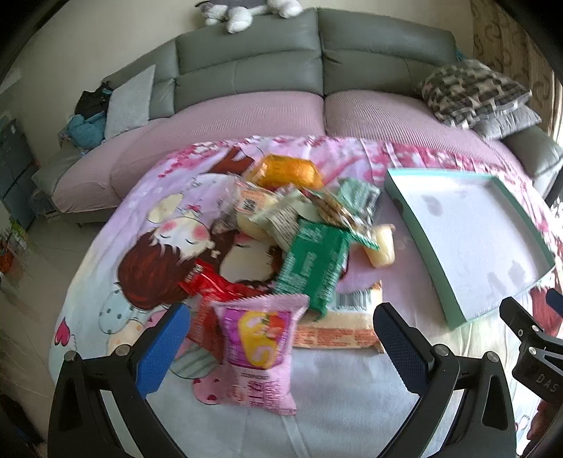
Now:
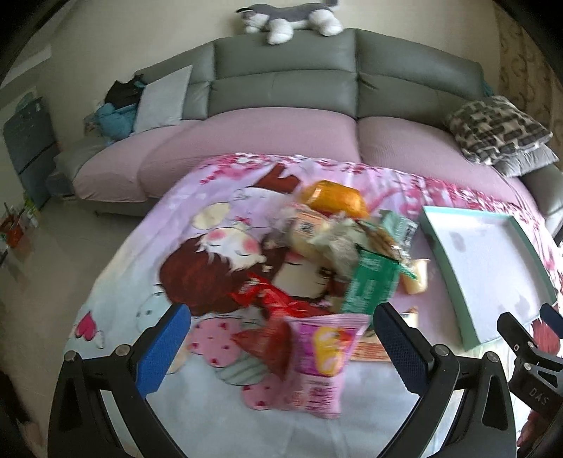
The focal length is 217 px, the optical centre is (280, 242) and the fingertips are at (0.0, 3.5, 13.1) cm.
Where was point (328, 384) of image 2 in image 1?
[266, 378]
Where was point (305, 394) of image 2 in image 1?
[243, 389]
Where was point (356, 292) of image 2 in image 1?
[293, 268]
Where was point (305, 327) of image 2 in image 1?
[231, 313]
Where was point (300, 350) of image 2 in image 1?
[227, 338]
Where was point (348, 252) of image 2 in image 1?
[290, 225]
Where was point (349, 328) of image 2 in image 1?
[284, 312]
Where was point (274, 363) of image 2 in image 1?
[215, 354]
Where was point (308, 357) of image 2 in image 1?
[234, 347]
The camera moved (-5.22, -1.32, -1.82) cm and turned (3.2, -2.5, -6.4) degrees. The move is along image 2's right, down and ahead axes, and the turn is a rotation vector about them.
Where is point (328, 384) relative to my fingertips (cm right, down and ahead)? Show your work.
Same point in image 1: (266, 378)
Lens distortion: too large to triangulate
Depth by eye ≈ 13.9 cm
Right of the camera ≈ 3.7 cm
Down from the camera ≈ 11.0 cm
Offset = (right, down, depth) - fingertips = (3.7, 11.0, 13.9) - (0.0, 3.5, 13.1) = (3.7, 7.5, 0.8) cm
Would closing now pinch that exact spot? no
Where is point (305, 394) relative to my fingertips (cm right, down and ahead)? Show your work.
Same point in image 1: (243, 389)
Lens distortion: too large to triangulate
Depth by eye ≈ 14.1 cm
Right of the camera ≈ 2.0 cm
Down from the camera ≈ 12.1 cm
Offset = (right, down, depth) - fingertips = (2.0, 12.1, 14.1) - (0.0, 3.5, 13.1) = (2.0, 8.6, 1.0) cm
Would closing now pinch that exact spot? no
